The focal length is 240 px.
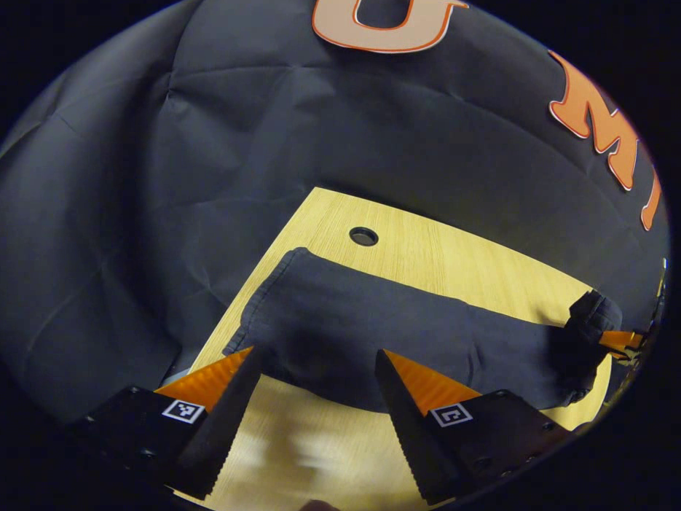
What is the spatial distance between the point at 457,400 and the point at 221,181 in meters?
0.493

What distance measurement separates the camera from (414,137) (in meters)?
0.294

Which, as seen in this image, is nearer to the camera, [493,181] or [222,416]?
[222,416]

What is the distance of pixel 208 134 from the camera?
12.56 inches

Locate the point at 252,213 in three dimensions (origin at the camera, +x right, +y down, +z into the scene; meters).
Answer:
(-0.182, -0.099, 0.452)

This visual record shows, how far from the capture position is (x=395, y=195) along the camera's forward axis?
0.384 metres

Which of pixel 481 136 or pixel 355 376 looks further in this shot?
pixel 481 136

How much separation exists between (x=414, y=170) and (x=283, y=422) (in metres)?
0.402

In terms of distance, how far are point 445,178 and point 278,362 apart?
0.368 m

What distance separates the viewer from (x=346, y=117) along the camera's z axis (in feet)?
0.966

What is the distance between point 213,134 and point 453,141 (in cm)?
40.3

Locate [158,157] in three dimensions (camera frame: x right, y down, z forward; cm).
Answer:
(-33.9, -21.5, 30.4)

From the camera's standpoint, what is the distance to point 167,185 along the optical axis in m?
0.350

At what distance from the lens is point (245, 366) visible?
4.29 inches

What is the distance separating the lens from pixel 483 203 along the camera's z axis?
34.3 cm

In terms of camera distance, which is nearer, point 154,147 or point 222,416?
point 222,416

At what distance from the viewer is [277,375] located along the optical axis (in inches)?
6.81

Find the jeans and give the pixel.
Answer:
(365, 328)
